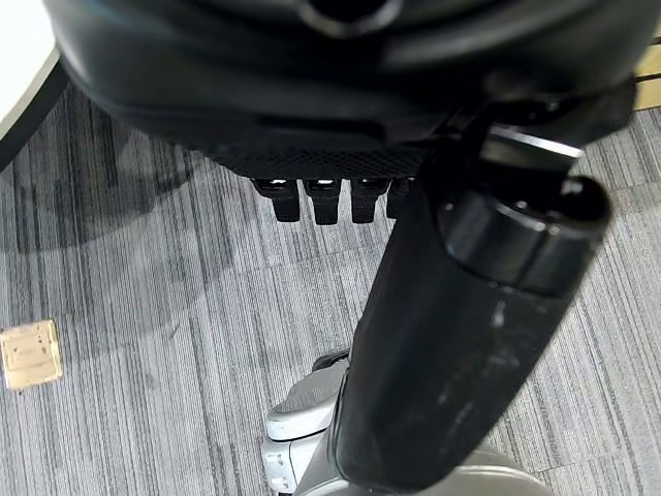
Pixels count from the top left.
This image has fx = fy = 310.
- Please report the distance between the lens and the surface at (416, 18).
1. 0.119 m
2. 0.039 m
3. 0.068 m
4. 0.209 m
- 2
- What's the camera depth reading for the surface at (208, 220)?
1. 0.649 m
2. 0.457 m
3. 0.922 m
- 1
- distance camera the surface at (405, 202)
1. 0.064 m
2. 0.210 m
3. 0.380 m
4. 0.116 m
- 1
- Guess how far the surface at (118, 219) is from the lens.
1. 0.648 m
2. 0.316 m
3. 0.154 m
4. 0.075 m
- 1
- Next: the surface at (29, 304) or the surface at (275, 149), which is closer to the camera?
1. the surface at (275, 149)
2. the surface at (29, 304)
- 1
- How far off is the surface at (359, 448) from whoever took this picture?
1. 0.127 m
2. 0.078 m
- 2
